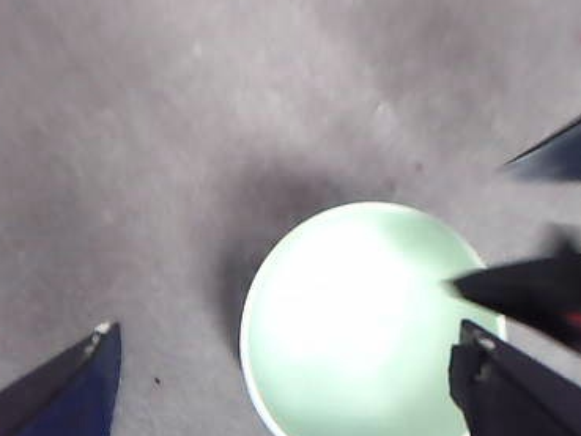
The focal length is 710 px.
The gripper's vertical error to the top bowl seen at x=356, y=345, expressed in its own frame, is 16.5 cm down.
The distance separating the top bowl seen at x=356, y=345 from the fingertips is 31.6 cm.
